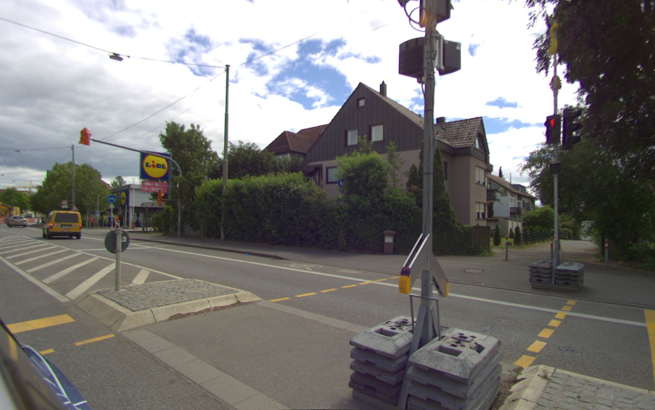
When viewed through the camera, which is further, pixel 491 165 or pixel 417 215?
pixel 491 165

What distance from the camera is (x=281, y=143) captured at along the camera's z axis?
32.0m

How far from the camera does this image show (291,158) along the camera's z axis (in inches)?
1232

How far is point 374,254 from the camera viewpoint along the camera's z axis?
12.9 meters

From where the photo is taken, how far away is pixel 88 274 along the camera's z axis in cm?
824

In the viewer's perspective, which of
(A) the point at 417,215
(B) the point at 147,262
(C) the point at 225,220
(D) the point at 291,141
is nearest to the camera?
(B) the point at 147,262

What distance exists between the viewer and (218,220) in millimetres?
20209

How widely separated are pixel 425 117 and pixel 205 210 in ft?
64.3

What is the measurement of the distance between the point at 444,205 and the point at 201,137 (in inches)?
1087

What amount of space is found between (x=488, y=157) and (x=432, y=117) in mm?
28727

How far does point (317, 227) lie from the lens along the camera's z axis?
1526cm

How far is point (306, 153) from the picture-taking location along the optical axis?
29681 mm

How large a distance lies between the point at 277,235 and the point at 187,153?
20.8 meters

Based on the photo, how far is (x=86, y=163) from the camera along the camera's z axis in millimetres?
46734

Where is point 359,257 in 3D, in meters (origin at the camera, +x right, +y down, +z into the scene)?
(1.34, 1.88, 12.29)

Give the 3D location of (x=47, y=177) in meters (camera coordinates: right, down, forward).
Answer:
(-44.22, -4.13, 54.69)

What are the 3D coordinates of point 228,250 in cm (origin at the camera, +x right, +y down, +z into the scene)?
(-423, 206, 1535)

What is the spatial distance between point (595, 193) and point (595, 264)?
2.57 meters

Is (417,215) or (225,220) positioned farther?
(225,220)

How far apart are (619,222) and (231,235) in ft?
57.3

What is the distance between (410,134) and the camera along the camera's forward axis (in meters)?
23.5

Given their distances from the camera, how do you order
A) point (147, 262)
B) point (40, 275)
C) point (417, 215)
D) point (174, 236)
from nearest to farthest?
point (40, 275) → point (147, 262) → point (417, 215) → point (174, 236)

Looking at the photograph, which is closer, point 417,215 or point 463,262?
point 463,262
